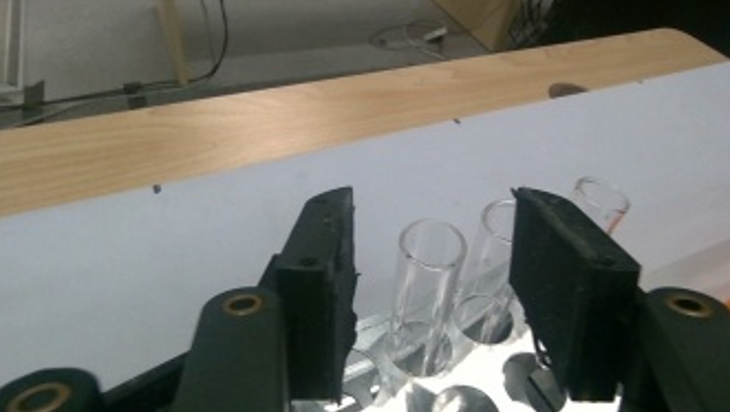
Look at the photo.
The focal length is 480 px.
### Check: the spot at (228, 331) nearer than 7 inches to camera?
Yes.

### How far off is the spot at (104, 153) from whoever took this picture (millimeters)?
Around 310 millimeters.

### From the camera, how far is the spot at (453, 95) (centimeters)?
Around 40.2 centimeters.

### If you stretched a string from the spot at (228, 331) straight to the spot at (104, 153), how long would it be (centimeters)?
Around 28.7 centimeters.

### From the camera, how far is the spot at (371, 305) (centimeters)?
Around 22.6 centimeters.

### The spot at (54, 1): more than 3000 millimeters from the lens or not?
No.

